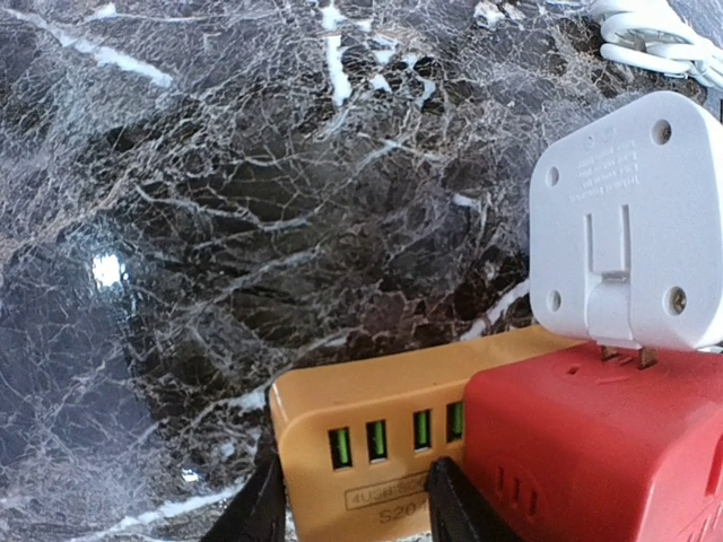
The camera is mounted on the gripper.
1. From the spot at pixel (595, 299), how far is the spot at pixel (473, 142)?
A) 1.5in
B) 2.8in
B)
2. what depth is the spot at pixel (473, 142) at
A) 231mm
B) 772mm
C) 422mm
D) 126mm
D)
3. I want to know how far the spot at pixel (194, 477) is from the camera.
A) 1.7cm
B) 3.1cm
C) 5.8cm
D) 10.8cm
D)
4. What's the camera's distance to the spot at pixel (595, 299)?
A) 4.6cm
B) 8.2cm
B)
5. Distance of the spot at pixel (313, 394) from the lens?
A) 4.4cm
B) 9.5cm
B)
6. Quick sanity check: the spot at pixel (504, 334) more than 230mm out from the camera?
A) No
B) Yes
A)
